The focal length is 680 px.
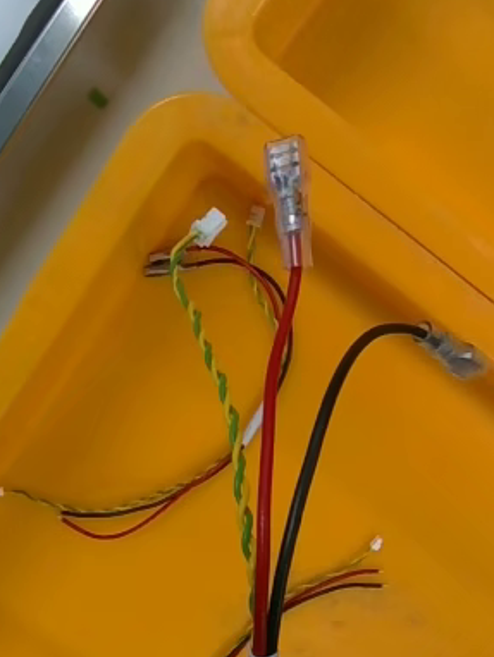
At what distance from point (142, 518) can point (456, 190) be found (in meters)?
0.198

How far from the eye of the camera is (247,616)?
0.313 m

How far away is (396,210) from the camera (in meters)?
0.221

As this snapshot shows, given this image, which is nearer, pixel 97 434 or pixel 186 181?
pixel 186 181

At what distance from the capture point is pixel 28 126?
287 millimetres

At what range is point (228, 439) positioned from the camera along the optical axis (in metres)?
0.300

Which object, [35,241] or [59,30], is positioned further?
[35,241]

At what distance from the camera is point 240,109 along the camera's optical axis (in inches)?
8.56

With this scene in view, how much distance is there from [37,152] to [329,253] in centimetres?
12.7

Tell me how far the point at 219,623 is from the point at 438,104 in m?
0.249

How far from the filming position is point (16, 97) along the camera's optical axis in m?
0.254

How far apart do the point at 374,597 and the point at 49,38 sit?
0.269m

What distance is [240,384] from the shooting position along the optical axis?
0.296 metres

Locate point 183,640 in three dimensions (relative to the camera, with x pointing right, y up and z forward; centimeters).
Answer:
(-3.1, -15.2, 31.6)

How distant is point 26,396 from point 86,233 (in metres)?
0.071

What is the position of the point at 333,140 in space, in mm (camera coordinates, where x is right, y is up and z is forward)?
(27, 58, 218)

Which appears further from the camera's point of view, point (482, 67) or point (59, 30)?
point (482, 67)

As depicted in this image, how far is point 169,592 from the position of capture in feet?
1.024

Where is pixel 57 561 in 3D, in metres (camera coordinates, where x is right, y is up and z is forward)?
(-0.090, -0.110, 0.312)

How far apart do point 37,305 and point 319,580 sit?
7.11 inches

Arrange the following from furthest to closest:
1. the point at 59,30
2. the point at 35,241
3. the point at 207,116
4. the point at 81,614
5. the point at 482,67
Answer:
the point at 81,614
the point at 35,241
the point at 482,67
the point at 59,30
the point at 207,116

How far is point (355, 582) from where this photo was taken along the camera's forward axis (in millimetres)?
308

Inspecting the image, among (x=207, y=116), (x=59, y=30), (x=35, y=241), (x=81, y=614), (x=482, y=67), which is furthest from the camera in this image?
(x=81, y=614)
